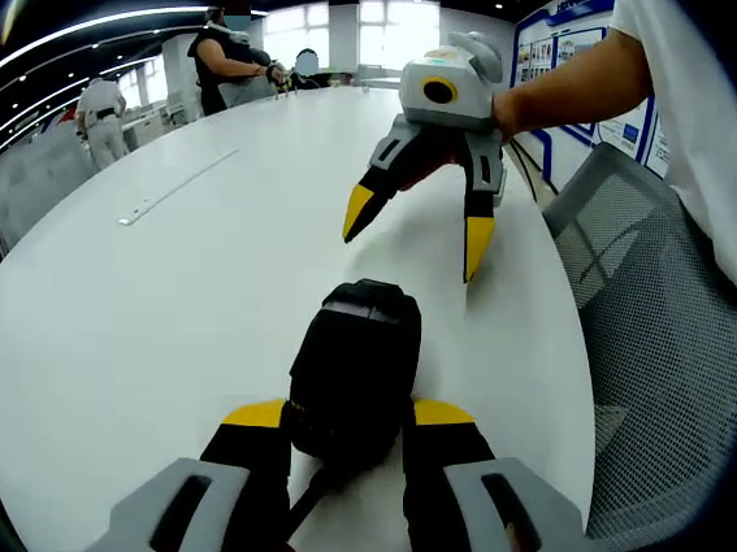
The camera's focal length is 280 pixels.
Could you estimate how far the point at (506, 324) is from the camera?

20.5 cm.

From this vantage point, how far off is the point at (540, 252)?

27.9 cm.

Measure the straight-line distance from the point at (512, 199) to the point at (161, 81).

598.1 cm.

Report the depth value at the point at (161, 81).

300.9 cm.

